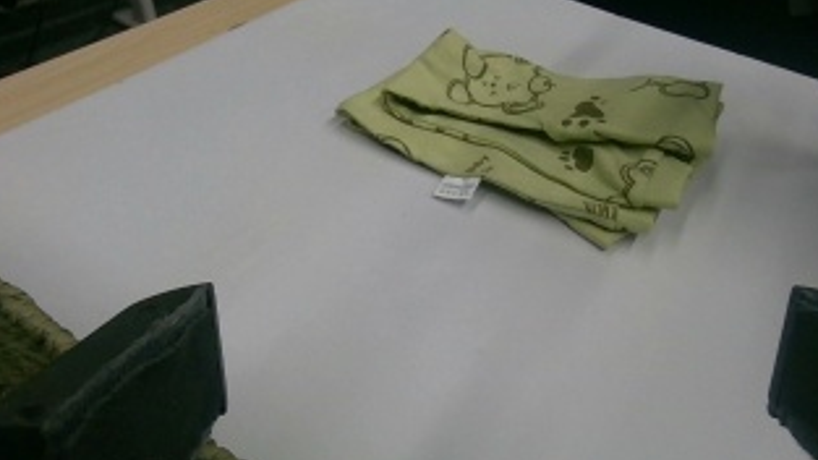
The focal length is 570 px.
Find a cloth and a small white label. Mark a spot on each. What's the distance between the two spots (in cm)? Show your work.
Cloth: at (591, 145), depth ~ 37.8 cm
Small white label: at (456, 189), depth ~ 36.2 cm
Difference in the image plane ~ 9.6 cm
Depth difference = 37.8 - 36.2 = 1.6 cm
Total distance = sqrt(difference in the image plane**2 + depth difference**2) = sqrt(9.6**2 + 1.6**2) = 9.7 cm
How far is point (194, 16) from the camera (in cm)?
53.1
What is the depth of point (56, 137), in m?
0.362
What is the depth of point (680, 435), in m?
0.268
